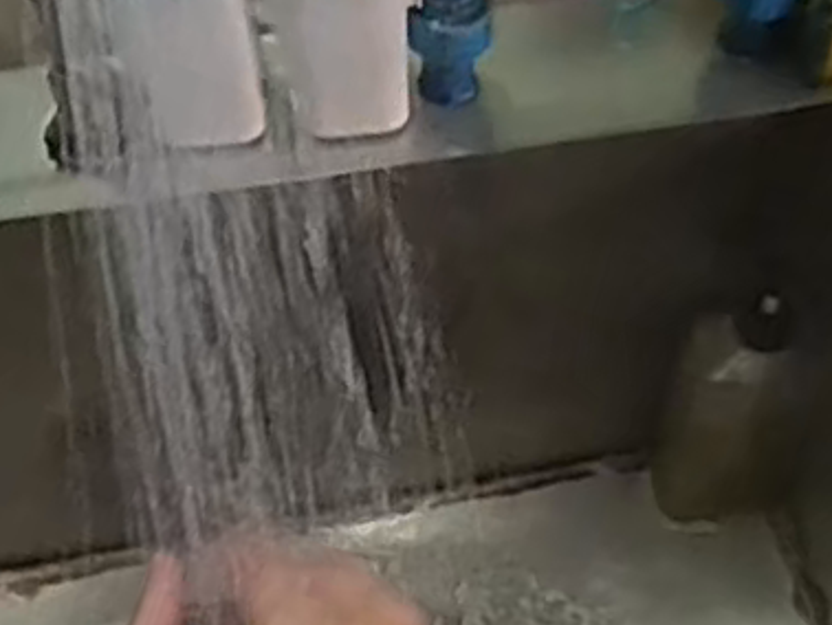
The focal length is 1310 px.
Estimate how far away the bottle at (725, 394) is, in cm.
87.6
